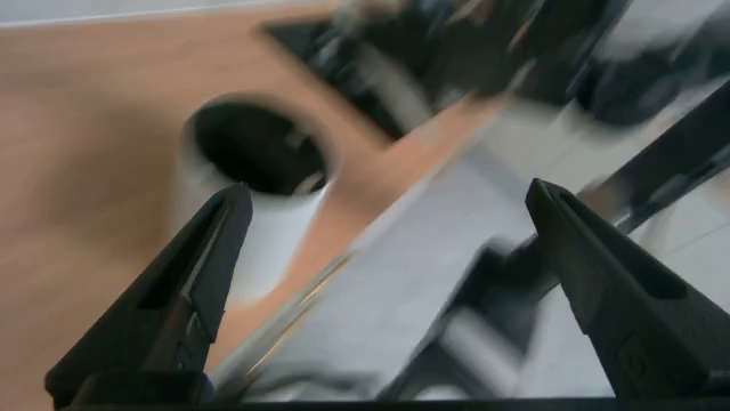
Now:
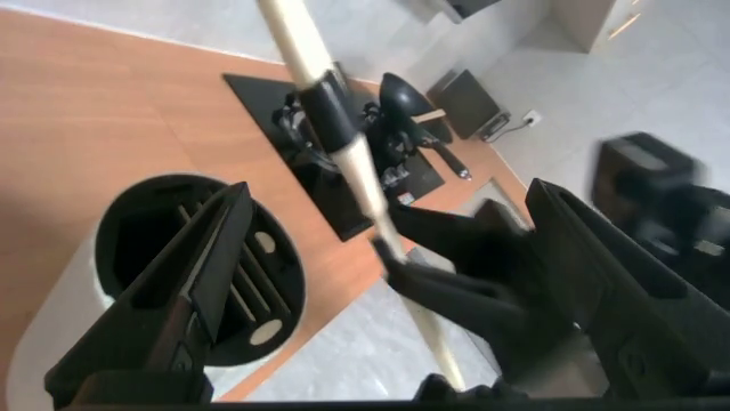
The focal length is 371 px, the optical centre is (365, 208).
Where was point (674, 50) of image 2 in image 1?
out of view
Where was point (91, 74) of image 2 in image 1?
[153, 55]
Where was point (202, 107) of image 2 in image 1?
[242, 59]
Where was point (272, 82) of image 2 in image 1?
[296, 20]
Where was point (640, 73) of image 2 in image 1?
out of view
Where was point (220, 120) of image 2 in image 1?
[260, 66]
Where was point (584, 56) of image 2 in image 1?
out of view
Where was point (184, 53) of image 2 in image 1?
[215, 16]
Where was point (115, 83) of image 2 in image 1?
[172, 58]
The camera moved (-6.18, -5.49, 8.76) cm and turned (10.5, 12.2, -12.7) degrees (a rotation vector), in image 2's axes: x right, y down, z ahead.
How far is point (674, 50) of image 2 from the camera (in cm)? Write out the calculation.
In image 1: out of view, so can't triangulate
Estimated depth: about 142.3 cm
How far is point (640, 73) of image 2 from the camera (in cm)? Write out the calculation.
In image 1: out of view, so can't triangulate
Estimated depth: about 148.3 cm
